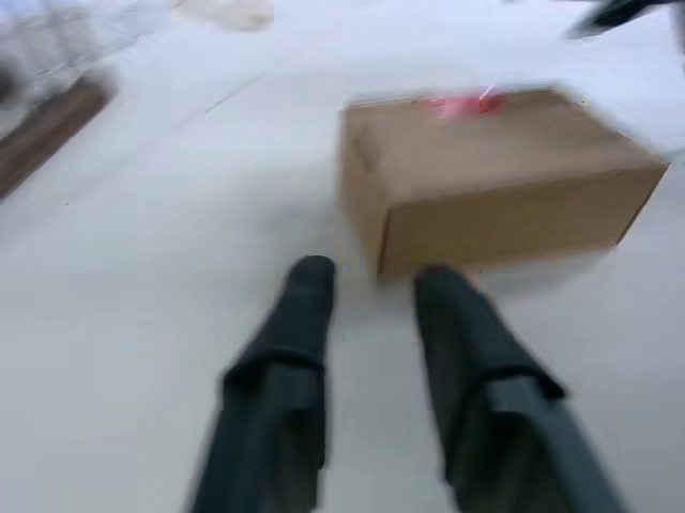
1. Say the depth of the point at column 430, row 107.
about 24cm
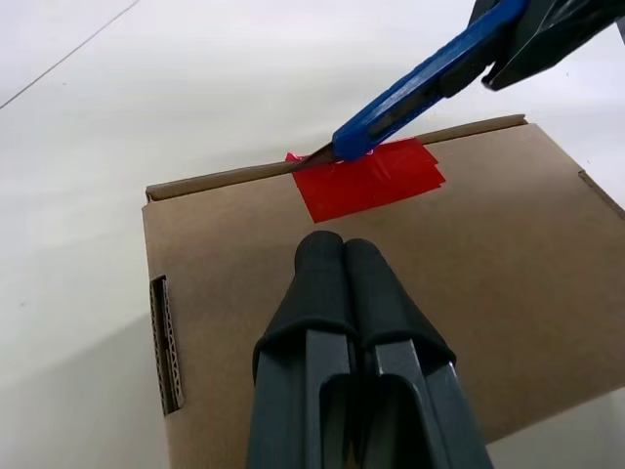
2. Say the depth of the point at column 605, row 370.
about 10cm
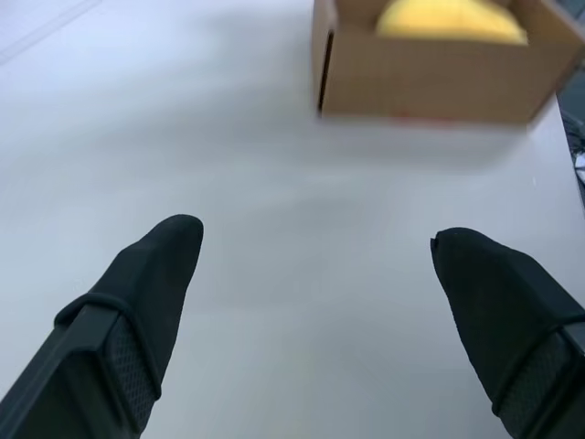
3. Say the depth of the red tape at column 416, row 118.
about 24cm
